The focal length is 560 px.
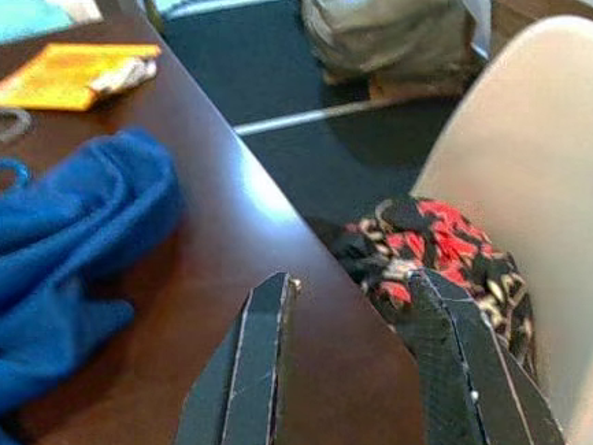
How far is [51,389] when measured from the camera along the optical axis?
27.7 cm

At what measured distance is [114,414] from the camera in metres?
0.26

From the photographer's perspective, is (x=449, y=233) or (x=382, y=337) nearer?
(x=382, y=337)

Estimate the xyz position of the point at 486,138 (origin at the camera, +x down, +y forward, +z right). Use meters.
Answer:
(-0.084, 0.557, 0.191)

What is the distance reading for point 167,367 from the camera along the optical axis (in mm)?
280

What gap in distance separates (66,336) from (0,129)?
31.3 centimetres

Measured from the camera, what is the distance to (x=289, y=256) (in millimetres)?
337

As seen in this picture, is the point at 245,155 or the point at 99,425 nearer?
the point at 99,425

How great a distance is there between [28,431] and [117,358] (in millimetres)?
50

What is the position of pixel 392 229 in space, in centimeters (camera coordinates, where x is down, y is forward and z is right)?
(0.8, 64.2, 11.0)

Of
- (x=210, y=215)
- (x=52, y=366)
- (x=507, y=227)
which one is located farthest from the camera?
(x=507, y=227)

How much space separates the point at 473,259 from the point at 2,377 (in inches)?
16.13

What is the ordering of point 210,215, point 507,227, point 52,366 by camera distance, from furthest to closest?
point 507,227 > point 210,215 > point 52,366

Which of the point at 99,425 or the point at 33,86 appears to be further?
the point at 33,86

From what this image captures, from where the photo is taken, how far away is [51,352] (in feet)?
0.86

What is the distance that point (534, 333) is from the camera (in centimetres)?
49.0

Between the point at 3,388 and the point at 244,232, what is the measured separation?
0.524 feet

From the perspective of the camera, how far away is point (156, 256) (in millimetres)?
348

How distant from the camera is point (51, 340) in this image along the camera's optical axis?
0.863 feet

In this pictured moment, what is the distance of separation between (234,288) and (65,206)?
104 millimetres

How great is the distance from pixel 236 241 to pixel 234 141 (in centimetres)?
12.4

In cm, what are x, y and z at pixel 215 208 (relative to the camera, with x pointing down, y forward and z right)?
(-0.9, 38.0, -5.5)

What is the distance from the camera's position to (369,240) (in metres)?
0.61
